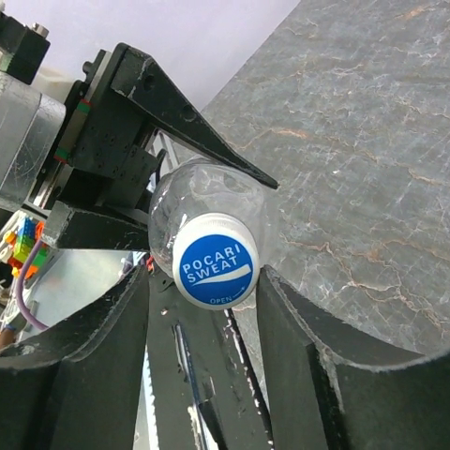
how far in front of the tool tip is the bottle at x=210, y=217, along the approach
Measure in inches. ~0.4in.
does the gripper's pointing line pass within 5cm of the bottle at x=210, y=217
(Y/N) Y.
